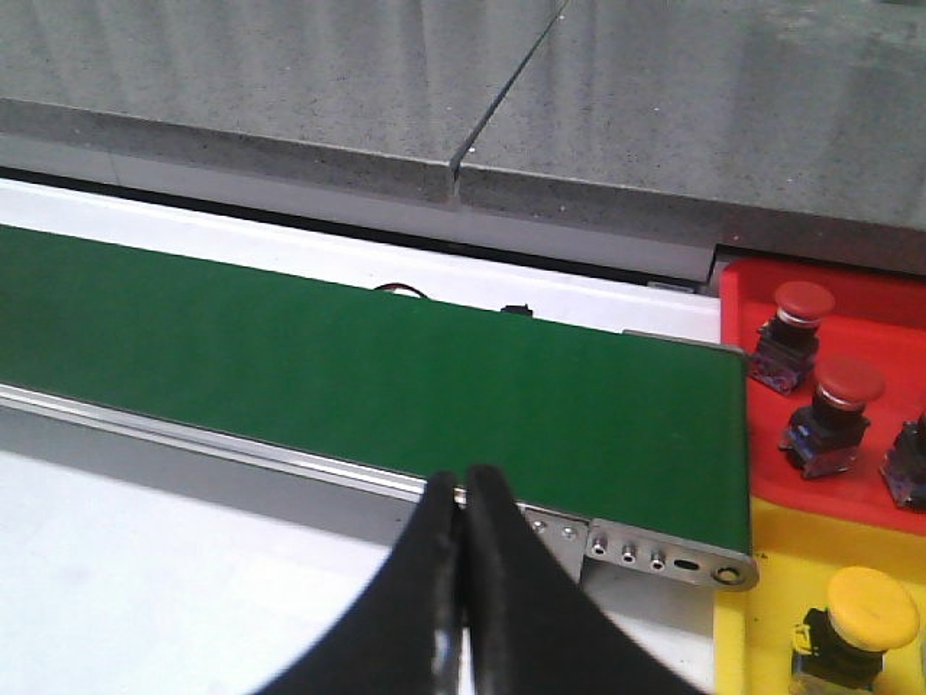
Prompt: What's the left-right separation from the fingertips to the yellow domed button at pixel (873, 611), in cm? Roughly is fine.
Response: 18 cm to the right.

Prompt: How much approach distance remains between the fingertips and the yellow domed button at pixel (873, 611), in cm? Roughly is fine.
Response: 15 cm.

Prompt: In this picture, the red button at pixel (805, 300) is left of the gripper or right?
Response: Right.

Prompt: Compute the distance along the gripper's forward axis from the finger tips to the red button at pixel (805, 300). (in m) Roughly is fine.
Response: 0.36 m.

